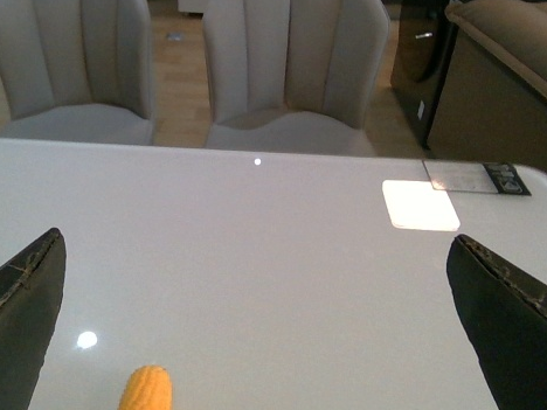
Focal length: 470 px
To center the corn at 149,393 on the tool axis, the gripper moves 6.4 cm to the left and 29.2 cm down.
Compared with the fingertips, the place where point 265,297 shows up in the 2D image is lower.
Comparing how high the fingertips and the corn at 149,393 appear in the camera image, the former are higher.
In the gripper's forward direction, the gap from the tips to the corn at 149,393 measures 14.7 cm.
